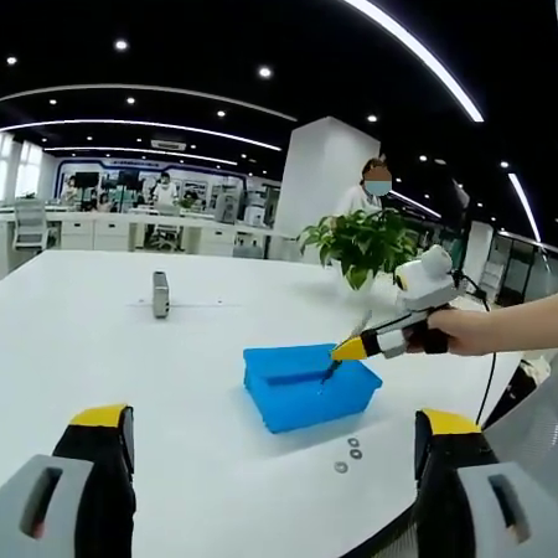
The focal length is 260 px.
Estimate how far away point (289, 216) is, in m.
3.458
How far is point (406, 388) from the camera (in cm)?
39.6
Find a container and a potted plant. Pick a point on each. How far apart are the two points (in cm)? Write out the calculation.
Container: pixel (283, 377), depth ≈ 37.8 cm
Potted plant: pixel (368, 244), depth ≈ 71.5 cm
Offset in the image plane ≈ 35.8 cm
Depth offset = 71.5 - 37.8 = 33.7 cm
Total distance = √(offset in the image plane² + depth offset²) = √(35.8² + 33.7²) = 49.2 cm
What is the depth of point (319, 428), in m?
0.288
